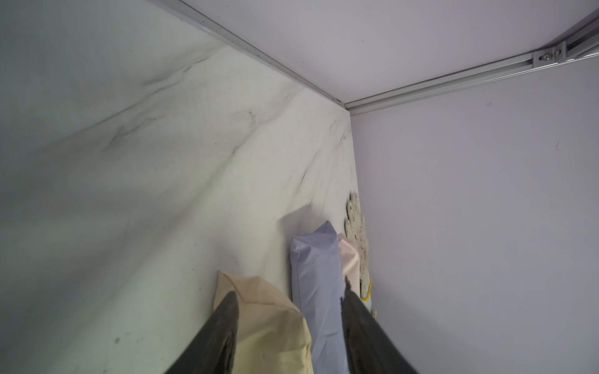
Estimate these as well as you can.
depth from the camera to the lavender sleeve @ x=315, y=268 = 0.205 meters.
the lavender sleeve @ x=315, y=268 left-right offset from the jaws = Right by 0.020 meters.
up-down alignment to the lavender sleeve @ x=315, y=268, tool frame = Down by 0.073 meters.
